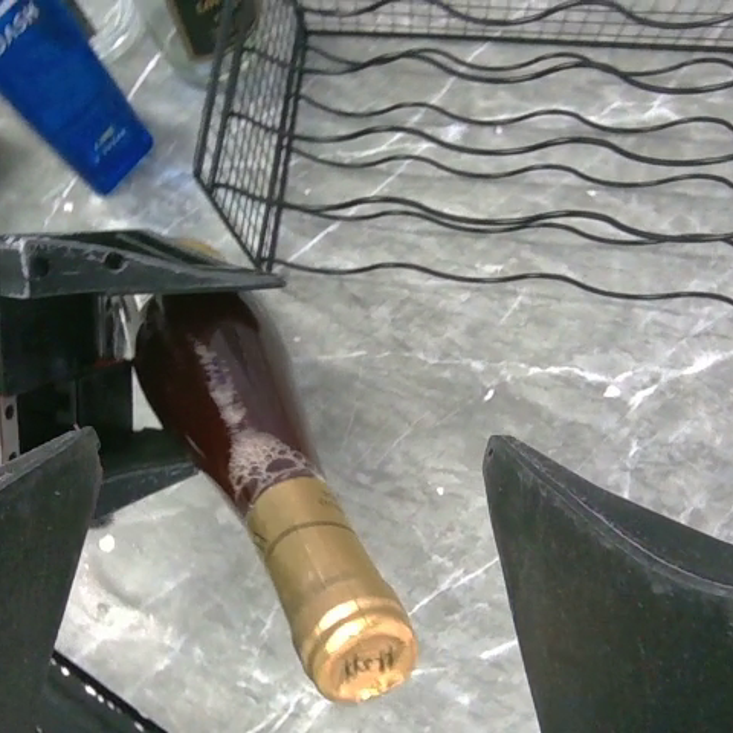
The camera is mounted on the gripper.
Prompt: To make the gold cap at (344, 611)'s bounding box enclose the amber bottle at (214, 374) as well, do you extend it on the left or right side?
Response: Left.

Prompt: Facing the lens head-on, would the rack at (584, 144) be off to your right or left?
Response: Left.

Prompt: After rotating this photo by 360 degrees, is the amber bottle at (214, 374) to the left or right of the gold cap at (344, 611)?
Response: Left.

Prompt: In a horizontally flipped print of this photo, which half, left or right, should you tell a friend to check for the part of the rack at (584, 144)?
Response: Left.

